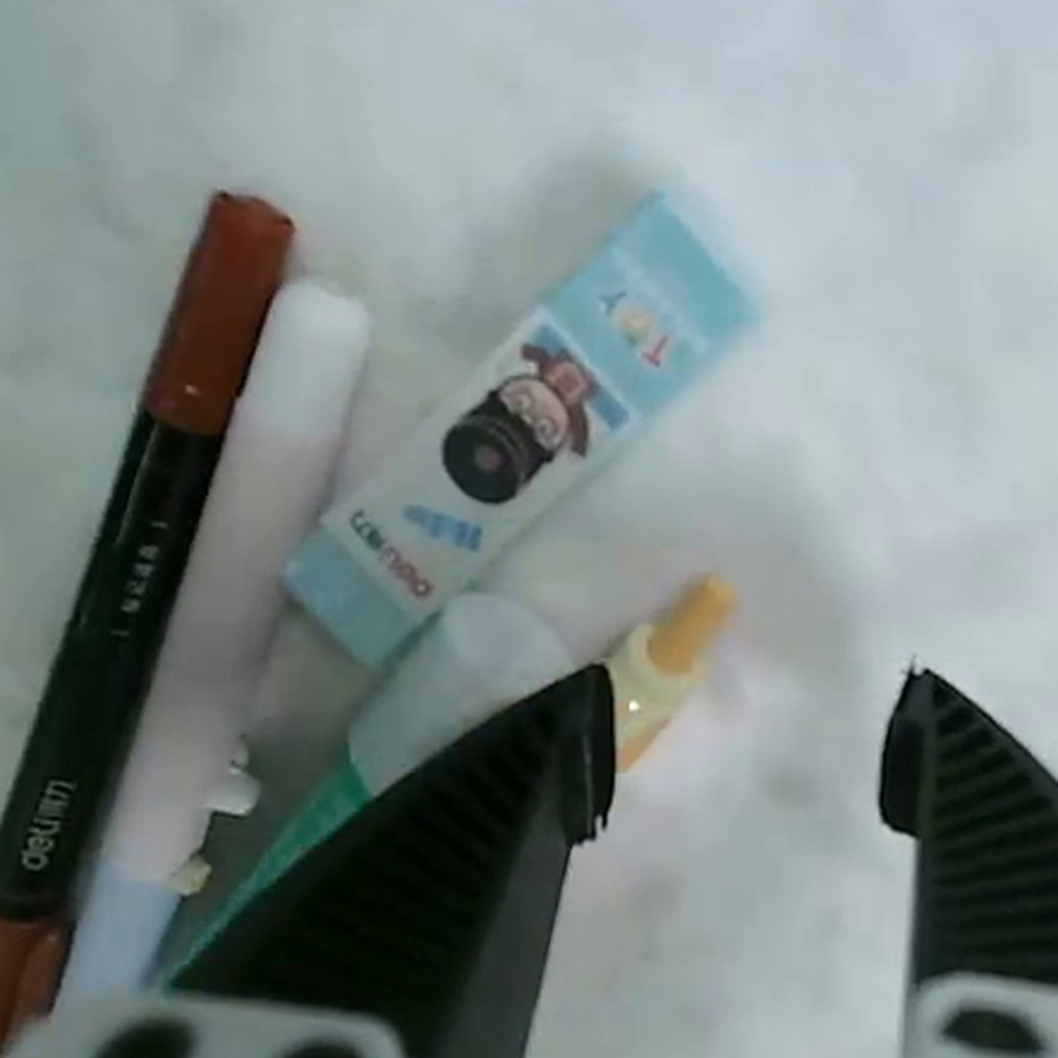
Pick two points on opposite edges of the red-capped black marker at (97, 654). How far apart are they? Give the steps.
True size ≈ 1.2 cm
Endpoints: (62, 643), (151, 671)
Size in the image = √((151 - 62)² + (671 - 643)²) = 93 px
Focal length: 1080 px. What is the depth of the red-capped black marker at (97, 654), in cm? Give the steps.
Distance = focal length · true size / size in the image = 1080 · 1.2 / 93 = 13.9 cm
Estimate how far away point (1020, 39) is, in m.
0.12
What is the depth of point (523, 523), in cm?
14.1
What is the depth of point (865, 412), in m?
0.14
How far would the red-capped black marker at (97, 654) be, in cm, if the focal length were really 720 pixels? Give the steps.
Distance = focal length · true size / size in the image = 720 · 1.2 / 93 = 9.3 cm
